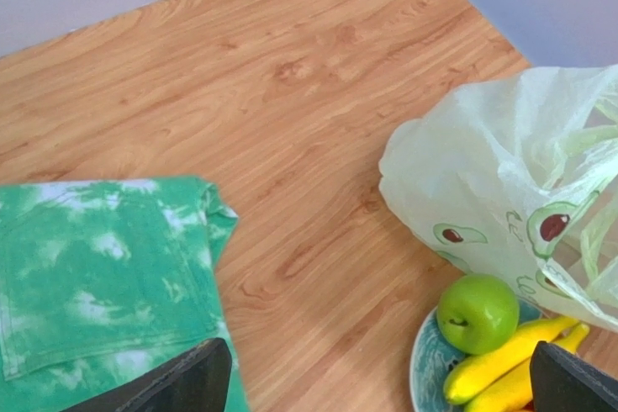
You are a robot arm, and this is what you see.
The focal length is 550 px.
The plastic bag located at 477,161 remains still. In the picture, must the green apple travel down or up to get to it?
Up.

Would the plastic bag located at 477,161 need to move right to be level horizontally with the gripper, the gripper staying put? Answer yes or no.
No.

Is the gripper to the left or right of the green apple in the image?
Left.

